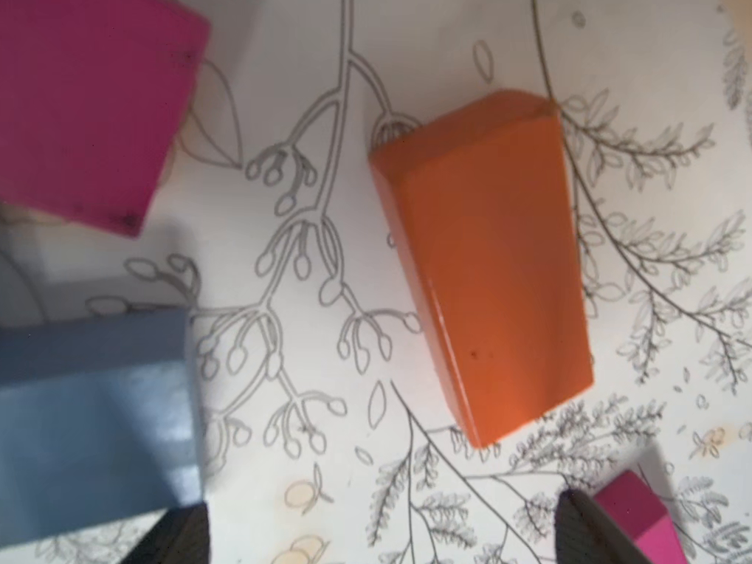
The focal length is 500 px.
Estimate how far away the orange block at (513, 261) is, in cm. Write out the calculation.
Actual size ≈ 3.1 cm
Edge pixels: (413, 295), (577, 240)
Size in the image = √((577 - 413)² + (295 - 240)²) = 173 px
Depth = focal length · actual size / size in the image = 500 · 3.1 / 173 = 9.0 cm
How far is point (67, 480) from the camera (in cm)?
7.6
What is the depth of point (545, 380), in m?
0.100
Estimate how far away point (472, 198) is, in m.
0.080
